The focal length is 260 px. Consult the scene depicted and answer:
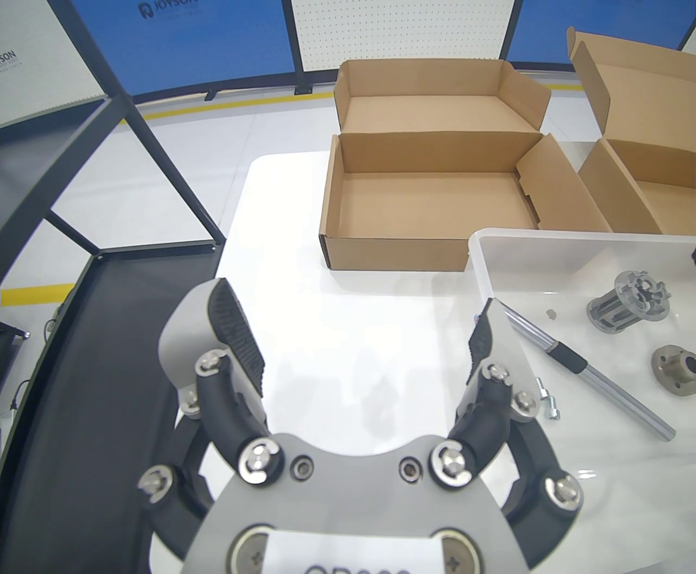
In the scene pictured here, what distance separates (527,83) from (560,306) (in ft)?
1.22

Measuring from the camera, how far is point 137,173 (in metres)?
1.34

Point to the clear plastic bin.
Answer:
[479, 256]

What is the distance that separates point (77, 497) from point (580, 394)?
0.67 metres

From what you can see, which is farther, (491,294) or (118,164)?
(118,164)

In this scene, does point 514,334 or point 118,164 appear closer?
point 514,334

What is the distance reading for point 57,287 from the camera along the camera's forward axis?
102.5 cm

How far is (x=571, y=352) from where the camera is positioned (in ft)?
0.85

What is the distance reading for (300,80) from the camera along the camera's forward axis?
1.55m

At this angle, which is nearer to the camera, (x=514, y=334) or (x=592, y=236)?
(x=514, y=334)

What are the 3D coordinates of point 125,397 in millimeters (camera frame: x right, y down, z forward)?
(-358, 179, 410)

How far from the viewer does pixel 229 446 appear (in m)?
0.07

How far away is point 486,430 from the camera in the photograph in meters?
0.07

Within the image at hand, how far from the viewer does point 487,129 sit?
384 mm

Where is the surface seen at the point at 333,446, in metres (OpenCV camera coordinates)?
(-0.008, 0.151, 0.246)

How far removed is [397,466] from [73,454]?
22.54 inches

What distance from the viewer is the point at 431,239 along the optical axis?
0.926 ft

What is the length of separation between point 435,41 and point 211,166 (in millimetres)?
1468
